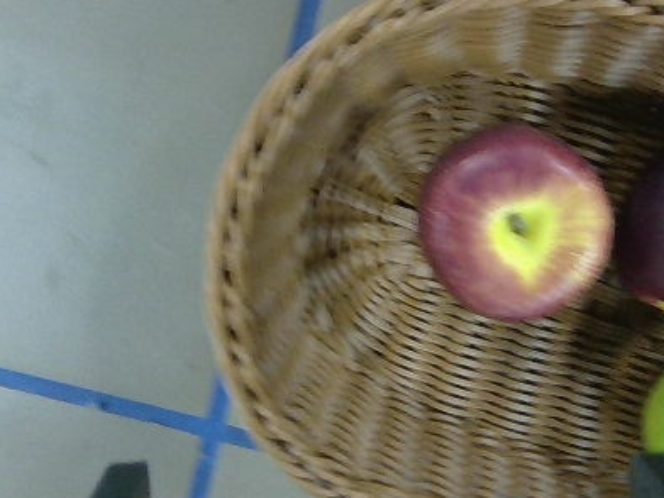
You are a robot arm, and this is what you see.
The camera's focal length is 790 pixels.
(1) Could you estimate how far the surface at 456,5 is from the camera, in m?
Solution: about 0.285 m
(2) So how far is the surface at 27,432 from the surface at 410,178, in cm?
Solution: about 23.5 cm
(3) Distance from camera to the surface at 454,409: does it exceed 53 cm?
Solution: no
